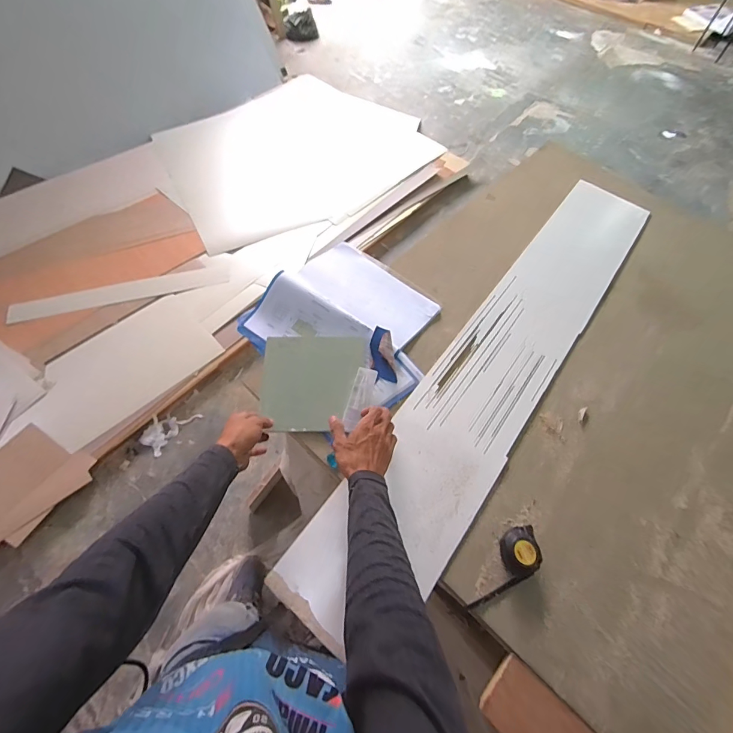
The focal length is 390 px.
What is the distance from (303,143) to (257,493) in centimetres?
214.6

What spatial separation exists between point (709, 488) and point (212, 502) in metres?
0.853

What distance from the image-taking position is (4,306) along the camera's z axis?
5.359 feet

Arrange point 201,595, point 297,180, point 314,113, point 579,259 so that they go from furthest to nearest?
point 314,113 → point 297,180 → point 201,595 → point 579,259

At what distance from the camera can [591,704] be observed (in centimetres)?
55.2

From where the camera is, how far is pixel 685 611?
61.3cm

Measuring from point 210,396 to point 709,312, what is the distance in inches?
63.18

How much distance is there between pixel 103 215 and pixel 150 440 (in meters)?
1.167

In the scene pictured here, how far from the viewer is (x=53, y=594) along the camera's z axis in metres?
0.317

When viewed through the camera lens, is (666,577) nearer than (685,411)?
Yes

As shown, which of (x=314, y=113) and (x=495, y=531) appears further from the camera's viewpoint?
(x=314, y=113)

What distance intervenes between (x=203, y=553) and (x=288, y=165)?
2.042 m

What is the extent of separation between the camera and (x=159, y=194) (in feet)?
6.320

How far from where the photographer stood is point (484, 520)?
2.208 feet

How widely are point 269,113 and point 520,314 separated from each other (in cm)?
231.7

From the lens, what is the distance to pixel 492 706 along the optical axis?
54.8 cm

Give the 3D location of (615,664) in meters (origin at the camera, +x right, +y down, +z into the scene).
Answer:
(0.365, 0.437, 0.575)

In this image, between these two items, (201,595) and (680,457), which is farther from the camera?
(201,595)

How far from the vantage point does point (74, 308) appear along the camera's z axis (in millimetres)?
1669

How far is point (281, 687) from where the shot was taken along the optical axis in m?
0.393

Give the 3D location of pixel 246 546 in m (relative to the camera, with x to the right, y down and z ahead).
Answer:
(-0.401, 0.604, 1.315)

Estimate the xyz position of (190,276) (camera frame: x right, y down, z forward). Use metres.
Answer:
(-0.792, -0.406, 1.765)

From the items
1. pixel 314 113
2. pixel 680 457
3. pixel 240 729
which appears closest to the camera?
pixel 240 729
